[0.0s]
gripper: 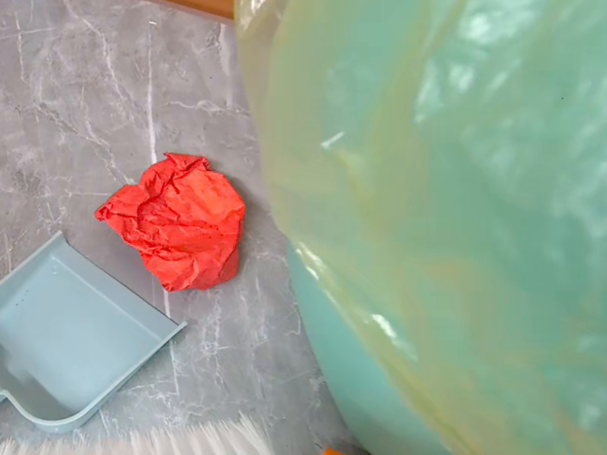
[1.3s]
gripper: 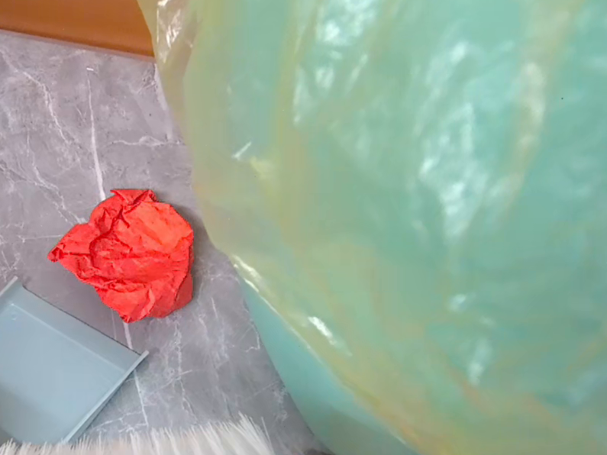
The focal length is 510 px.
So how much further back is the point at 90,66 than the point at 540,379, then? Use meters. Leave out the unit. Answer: 0.470
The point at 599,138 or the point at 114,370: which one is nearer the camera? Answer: point at 599,138
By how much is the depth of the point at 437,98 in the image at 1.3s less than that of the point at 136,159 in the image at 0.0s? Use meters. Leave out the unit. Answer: 0.353
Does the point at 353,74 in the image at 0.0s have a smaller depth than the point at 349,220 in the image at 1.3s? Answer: no
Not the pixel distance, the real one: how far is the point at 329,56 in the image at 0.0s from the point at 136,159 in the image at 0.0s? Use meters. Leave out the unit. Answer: 0.341
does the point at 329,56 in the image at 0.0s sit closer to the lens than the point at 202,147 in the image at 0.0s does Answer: yes
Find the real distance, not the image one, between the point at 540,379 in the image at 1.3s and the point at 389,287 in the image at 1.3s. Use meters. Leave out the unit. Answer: 0.022
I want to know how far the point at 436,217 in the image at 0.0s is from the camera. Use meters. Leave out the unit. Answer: 0.100
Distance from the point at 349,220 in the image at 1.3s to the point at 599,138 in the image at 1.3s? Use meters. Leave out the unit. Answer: 0.033
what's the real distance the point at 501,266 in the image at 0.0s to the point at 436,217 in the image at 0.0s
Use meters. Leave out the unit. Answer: 0.014
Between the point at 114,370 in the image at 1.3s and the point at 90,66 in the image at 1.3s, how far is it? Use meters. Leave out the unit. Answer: 0.360
